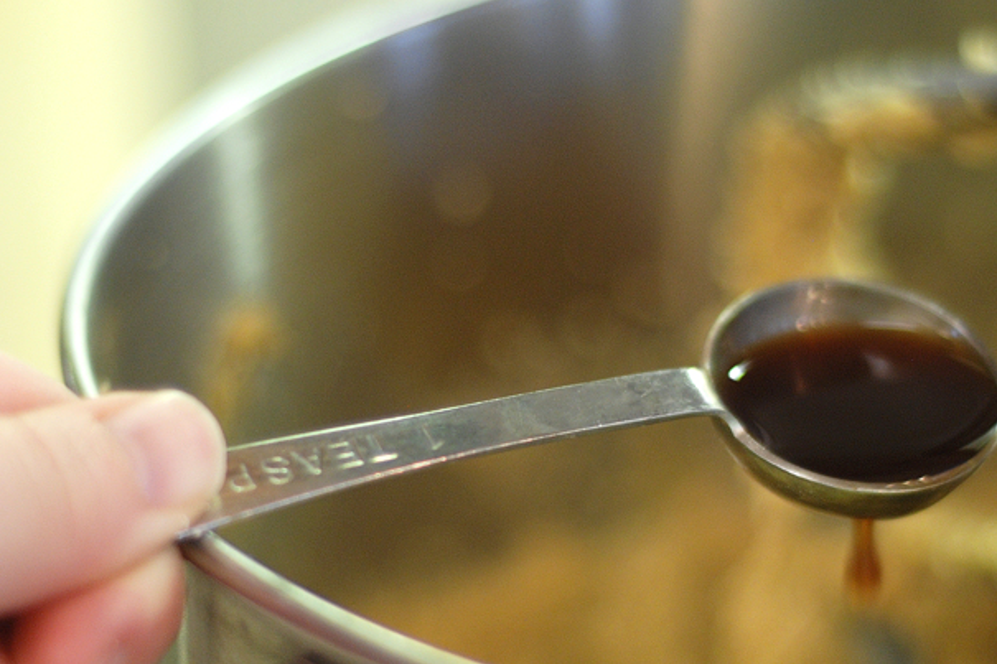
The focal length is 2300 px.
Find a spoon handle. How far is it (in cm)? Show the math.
Position in the image: (442, 437)
Endpoints: (180, 536), (704, 383)
Size in pixels = √((704 − 180)² + (536 − 383)²) = 546 px
Actual size ≈ 5.2 cm
Distance from the camera = focal length × actual size / size in pixels = 2300 × 5.2 / 546 = 21.9 cm
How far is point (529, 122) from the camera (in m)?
0.323
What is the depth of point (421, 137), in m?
0.313
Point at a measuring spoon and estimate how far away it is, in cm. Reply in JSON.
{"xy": [767, 391], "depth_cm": 26.5}
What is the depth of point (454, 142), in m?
0.318
